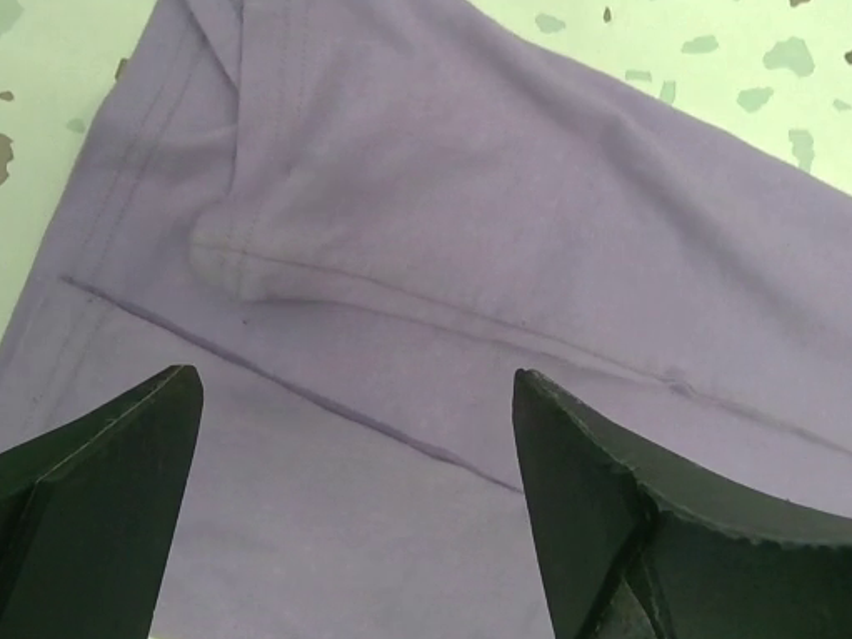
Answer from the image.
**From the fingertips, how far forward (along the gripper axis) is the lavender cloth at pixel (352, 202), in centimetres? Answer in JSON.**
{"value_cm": 8.7}

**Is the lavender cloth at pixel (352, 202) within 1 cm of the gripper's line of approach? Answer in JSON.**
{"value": false}

